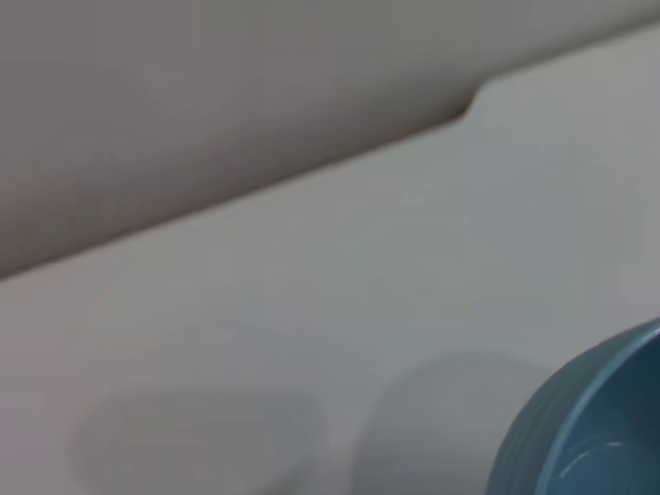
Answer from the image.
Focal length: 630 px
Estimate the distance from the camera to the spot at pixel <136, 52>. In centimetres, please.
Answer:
29.9
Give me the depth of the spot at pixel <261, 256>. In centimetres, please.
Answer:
33.0
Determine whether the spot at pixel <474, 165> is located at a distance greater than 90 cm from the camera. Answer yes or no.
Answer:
no
